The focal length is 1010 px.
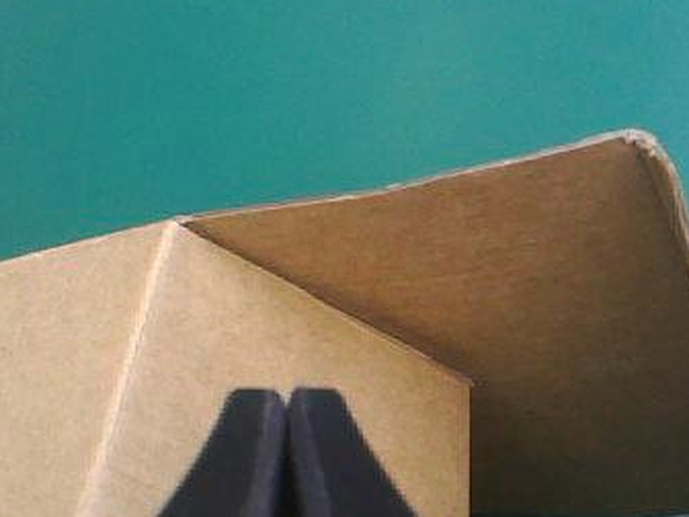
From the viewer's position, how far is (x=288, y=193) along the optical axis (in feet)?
1.464

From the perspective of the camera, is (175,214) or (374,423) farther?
(175,214)

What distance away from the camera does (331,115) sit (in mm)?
451

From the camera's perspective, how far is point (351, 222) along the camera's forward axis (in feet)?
0.671

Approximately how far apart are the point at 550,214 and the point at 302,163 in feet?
0.856

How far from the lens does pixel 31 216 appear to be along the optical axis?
513 millimetres

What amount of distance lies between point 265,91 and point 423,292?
268 mm

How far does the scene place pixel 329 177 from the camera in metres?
0.439

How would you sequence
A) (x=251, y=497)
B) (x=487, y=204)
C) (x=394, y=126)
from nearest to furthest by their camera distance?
(x=251, y=497), (x=487, y=204), (x=394, y=126)

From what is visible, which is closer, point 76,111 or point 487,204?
point 487,204

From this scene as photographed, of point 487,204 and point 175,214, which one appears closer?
point 487,204

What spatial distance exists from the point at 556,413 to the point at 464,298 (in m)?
0.063

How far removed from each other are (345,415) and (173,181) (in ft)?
1.246

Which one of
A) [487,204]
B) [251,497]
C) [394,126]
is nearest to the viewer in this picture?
[251,497]

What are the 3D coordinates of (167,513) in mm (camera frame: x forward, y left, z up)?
(90, 16, -22)

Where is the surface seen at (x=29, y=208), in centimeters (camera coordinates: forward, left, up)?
(51.6, 16.3, 2.6)

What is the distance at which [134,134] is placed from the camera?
1.645 ft

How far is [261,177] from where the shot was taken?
17.94 inches

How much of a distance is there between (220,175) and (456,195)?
285mm

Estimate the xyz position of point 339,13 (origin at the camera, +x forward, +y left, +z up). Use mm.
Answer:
(471, 2, 115)

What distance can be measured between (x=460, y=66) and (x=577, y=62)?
0.161 feet

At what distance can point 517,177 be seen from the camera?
0.617 ft

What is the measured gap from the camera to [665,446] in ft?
0.926
